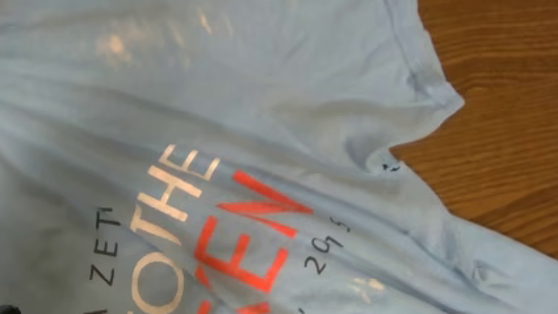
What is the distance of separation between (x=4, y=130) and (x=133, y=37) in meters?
0.092

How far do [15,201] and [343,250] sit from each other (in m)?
0.205

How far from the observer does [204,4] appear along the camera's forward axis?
0.265 metres

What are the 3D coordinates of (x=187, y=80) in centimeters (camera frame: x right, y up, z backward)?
(-5.7, 4.7, -26.0)

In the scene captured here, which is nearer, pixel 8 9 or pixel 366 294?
pixel 8 9

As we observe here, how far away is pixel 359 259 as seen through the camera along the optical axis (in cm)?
28.9

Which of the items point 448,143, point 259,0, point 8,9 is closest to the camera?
point 8,9

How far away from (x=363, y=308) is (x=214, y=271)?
105 mm

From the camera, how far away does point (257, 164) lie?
0.889 feet

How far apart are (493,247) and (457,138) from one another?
8.3 centimetres

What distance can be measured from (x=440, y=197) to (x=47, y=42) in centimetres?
27.3

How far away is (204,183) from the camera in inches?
10.26

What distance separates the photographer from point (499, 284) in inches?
12.60

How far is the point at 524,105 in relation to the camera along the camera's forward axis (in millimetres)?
331

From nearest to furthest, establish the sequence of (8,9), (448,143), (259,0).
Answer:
(8,9)
(259,0)
(448,143)

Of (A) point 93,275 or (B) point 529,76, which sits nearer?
(A) point 93,275

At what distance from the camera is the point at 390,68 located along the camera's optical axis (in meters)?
0.301

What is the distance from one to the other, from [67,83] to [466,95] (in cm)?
26.6

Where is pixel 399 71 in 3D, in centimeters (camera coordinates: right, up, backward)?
(8.0, 5.7, -30.2)

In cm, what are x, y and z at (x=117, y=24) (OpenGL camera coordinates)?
(-9.7, 7.9, -25.0)

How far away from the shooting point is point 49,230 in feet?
0.765

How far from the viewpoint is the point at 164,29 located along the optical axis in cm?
25.8

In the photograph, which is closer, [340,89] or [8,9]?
[8,9]
